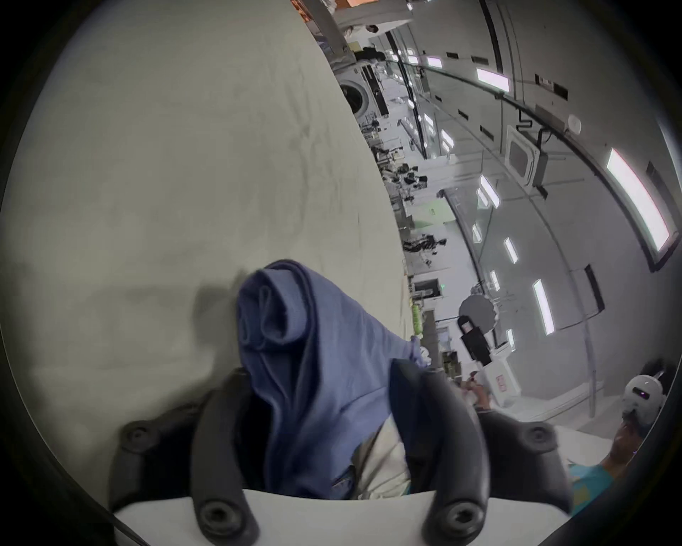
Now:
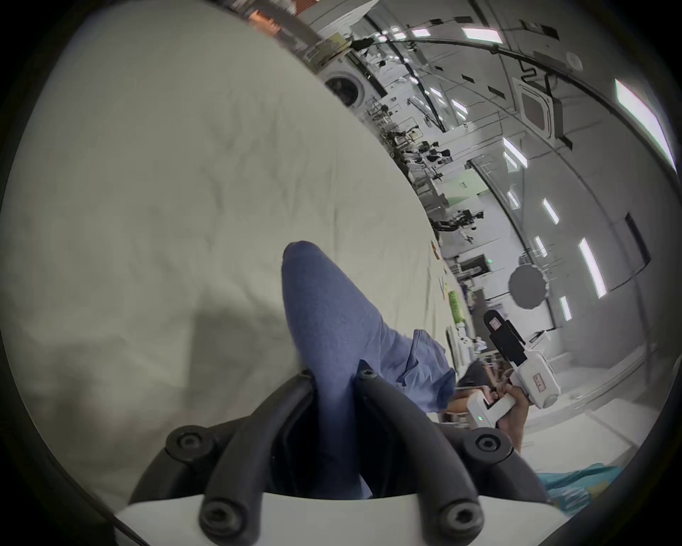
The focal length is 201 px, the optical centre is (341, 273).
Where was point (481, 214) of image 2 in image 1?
[443, 242]
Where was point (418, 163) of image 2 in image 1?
[395, 182]
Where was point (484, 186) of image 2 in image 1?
[452, 216]
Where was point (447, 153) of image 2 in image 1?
[424, 178]
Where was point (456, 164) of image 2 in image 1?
[429, 190]
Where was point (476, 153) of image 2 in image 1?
[451, 184]
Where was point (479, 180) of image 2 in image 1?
[448, 209]
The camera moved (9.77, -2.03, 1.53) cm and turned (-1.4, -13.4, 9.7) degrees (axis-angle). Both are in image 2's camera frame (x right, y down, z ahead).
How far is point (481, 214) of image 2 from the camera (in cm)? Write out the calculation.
In image 1: (443, 242)
Lens distortion: too large to triangulate
Depth ≈ 372.9 cm
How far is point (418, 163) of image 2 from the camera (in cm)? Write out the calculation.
In image 1: (395, 182)
Lens distortion: too large to triangulate
Depth ≈ 441.1 cm
